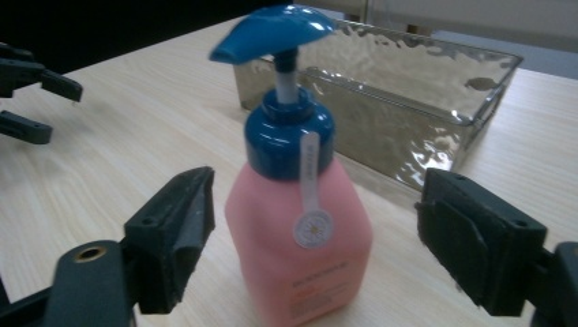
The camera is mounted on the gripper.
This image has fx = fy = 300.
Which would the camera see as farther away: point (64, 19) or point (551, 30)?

point (551, 30)

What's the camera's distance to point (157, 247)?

65 millimetres

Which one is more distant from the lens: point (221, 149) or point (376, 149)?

point (221, 149)

